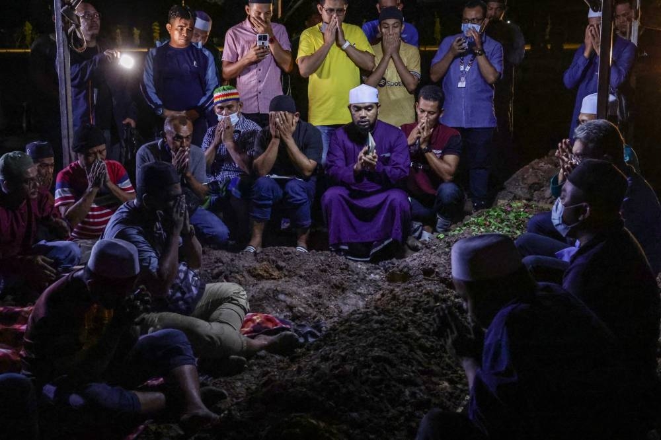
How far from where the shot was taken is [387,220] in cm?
960

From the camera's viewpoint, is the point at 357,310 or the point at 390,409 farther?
the point at 357,310

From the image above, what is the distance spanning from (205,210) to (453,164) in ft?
10.0

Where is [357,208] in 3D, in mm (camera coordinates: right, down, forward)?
(324, -137, 9695)

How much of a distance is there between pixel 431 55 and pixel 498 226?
4.17 meters

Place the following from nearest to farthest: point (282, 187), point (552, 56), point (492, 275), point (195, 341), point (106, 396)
1. point (492, 275)
2. point (106, 396)
3. point (195, 341)
4. point (282, 187)
5. point (552, 56)

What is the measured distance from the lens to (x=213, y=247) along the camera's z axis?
956 cm

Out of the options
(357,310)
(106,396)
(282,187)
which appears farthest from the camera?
(282,187)

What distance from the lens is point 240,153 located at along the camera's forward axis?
9.84 meters

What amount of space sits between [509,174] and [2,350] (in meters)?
8.22

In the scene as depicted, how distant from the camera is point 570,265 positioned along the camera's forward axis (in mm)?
4523

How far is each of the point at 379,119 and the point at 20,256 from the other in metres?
4.79

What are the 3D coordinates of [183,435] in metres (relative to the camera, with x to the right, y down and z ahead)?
(-0.93, 1.36, 5.18)

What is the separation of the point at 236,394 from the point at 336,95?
509 cm

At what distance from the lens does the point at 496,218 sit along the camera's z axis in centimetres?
992

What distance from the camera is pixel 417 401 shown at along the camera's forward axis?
17.5 feet

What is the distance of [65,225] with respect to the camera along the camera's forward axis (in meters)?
8.02

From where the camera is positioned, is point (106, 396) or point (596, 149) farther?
point (596, 149)

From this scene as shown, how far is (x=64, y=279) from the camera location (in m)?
4.78

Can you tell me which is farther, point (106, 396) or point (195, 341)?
point (195, 341)

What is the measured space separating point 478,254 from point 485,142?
6980 millimetres

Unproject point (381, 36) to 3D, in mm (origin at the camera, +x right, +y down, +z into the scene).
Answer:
(644, -2345, 10461)

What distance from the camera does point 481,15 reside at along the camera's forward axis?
33.0 feet
